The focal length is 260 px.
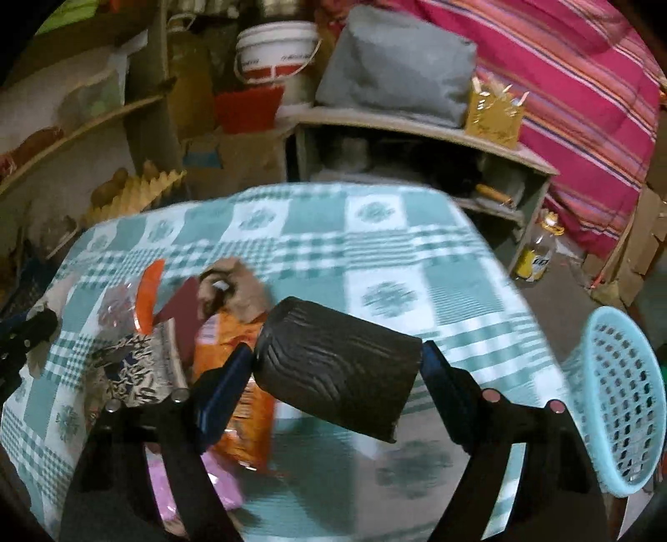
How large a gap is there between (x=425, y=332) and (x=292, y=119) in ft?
2.127

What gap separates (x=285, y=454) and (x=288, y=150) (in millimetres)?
740

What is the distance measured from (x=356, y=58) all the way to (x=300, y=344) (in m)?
0.819

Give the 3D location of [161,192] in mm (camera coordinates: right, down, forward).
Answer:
(-474, -223, 560)

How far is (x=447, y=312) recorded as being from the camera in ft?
0.727

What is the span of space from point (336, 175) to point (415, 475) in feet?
2.584

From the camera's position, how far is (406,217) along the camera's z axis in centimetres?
33.8

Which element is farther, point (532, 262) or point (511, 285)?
point (532, 262)

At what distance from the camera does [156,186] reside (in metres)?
0.575

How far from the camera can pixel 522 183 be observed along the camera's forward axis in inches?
22.82

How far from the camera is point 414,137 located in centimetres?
70.8

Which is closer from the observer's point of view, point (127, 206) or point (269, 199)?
point (269, 199)

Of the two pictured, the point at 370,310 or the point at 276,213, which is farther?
the point at 276,213

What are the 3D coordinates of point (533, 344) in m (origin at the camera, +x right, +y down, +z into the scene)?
(0.192, 0.068, 0.186)

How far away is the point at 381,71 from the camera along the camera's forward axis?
1.804ft

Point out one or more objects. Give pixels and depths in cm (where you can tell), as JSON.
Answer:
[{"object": "orange snack wrapper", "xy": [242, 400]}, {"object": "grey cushion", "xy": [396, 71], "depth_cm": 53.1}, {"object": "light blue plastic basket", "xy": [621, 409]}, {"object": "pink wrapper", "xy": [217, 488]}, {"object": "orange strip", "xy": [146, 296], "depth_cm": 19.1}, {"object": "dark printed packet", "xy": [134, 375], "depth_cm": 14.3}]

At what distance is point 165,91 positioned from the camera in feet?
1.495

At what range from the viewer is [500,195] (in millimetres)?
520
